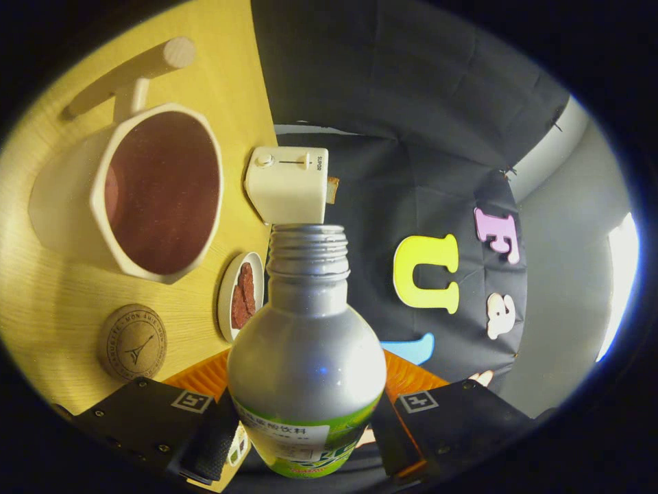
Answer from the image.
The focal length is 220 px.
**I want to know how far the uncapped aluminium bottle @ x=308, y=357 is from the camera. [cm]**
roughly 6.5 cm

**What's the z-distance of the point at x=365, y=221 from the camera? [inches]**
roughly 32.0 in

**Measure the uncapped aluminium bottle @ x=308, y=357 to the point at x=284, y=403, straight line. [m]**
roughly 0.023 m

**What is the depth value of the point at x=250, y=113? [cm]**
roughly 40.1 cm

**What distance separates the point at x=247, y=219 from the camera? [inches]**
roughly 18.4 in

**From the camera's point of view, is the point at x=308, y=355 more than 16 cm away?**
no

